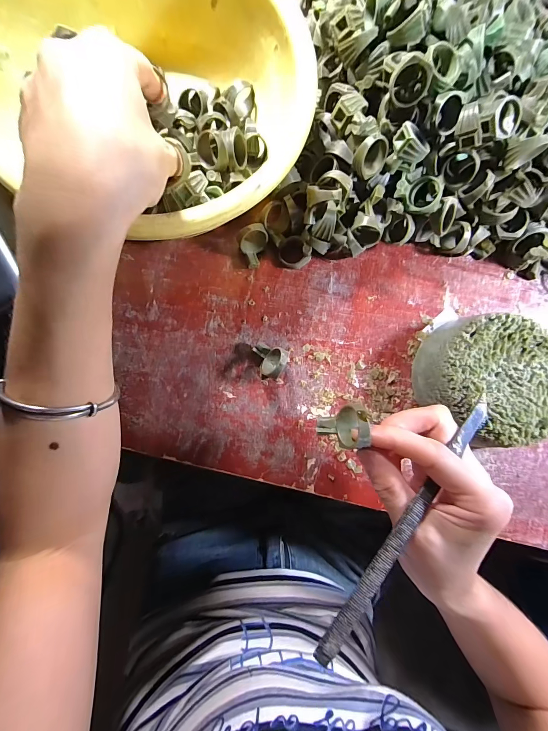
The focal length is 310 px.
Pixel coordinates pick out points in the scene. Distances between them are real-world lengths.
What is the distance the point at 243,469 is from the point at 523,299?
0.299 meters

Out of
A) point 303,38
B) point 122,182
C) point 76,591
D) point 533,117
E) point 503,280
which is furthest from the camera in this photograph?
point 503,280

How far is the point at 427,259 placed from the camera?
0.286 metres

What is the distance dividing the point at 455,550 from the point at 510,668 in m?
0.158

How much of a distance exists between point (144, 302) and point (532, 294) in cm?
35.4

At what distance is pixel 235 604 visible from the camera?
0.305 metres

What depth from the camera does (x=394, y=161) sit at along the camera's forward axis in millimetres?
238

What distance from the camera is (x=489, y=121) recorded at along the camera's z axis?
22.5cm

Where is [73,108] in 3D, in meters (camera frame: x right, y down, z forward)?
(-0.083, -0.106, 0.128)

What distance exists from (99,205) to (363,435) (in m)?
0.164

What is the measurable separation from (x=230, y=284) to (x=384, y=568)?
22.7cm

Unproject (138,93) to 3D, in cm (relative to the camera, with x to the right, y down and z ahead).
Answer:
(-6.4, -12.9, 14.6)

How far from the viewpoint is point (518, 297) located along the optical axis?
0.288 m

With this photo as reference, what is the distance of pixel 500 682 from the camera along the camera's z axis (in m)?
0.244

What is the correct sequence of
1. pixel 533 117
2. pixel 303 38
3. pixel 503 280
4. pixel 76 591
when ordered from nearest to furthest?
pixel 76 591
pixel 303 38
pixel 533 117
pixel 503 280

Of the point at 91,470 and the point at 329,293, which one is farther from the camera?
the point at 329,293

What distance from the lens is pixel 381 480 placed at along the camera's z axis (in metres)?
0.173

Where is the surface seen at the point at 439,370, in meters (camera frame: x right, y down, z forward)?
(0.129, 0.004, 0.242)

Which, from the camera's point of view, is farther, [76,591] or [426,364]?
[426,364]

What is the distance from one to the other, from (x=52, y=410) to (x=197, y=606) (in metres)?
0.265

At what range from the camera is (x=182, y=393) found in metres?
0.256

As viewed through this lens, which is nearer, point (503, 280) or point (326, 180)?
point (326, 180)

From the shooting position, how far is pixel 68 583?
17.3 cm
